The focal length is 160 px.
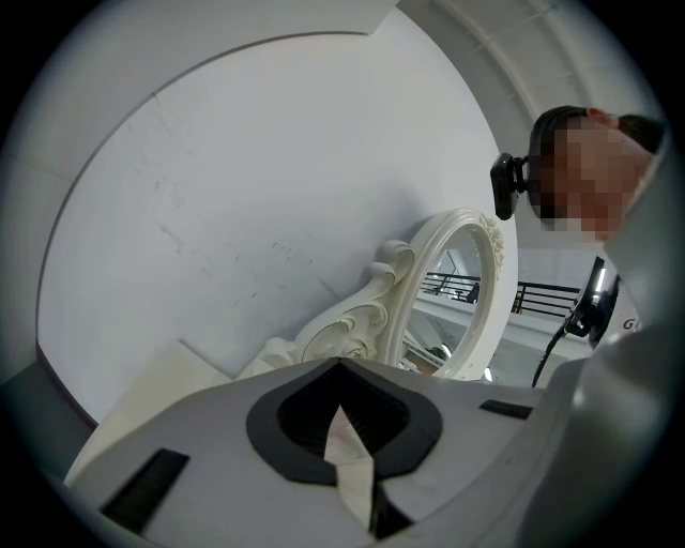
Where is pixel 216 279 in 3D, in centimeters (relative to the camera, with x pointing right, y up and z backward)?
(-21.3, -0.9, -23.1)

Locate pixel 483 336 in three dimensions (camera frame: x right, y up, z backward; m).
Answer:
(0.558, -0.250, -0.503)

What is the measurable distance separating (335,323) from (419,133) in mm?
587

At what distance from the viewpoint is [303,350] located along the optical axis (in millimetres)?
237

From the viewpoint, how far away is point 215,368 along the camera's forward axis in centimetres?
22.9

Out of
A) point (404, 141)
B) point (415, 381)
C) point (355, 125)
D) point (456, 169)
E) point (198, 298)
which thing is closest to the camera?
point (415, 381)

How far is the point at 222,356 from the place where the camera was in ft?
0.777

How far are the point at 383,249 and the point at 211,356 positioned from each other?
1.313 feet

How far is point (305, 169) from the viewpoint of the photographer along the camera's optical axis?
27.1 cm

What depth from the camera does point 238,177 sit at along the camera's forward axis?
228 mm

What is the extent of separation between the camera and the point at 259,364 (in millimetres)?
222

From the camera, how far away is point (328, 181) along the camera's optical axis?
29.0 centimetres

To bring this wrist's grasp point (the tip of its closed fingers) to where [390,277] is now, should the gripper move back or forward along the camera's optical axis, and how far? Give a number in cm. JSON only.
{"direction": "forward", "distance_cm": 17.9}

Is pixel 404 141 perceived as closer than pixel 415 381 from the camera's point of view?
No

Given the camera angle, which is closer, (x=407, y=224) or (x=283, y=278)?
(x=283, y=278)

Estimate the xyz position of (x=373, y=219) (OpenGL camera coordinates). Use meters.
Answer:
(0.063, 0.117, -0.333)

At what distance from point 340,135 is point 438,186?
0.318 metres

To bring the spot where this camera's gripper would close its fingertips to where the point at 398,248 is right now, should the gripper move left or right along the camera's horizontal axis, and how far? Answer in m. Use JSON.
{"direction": "right", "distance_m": 0.098}

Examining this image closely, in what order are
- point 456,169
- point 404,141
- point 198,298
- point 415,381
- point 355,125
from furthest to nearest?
point 456,169
point 404,141
point 355,125
point 198,298
point 415,381

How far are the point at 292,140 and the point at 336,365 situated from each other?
0.370 meters

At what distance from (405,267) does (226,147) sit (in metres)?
0.408

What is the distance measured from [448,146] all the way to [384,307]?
2.093 ft

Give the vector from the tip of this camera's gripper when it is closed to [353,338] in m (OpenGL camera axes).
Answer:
(0.010, -0.062, -0.167)

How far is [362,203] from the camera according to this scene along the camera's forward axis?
1.051 feet

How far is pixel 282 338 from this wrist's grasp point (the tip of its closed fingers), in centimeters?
20.1

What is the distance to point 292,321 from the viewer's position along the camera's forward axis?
285mm

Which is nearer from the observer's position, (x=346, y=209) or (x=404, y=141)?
(x=346, y=209)
